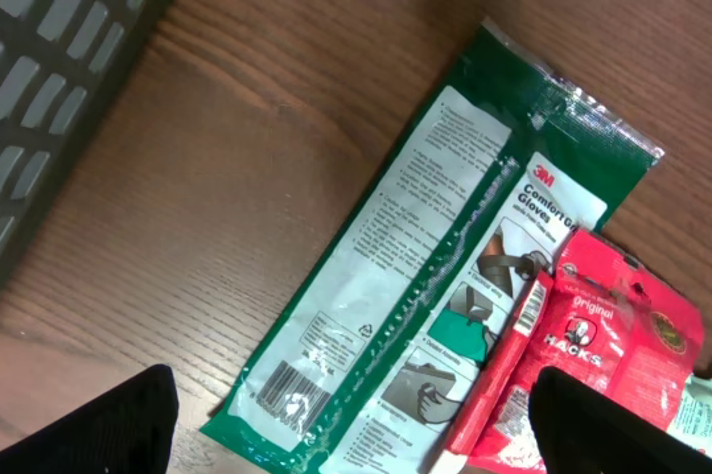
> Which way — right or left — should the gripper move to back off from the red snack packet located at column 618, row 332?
Left
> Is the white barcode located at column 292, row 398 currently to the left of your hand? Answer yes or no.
Yes
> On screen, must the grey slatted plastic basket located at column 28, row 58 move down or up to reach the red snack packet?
Down
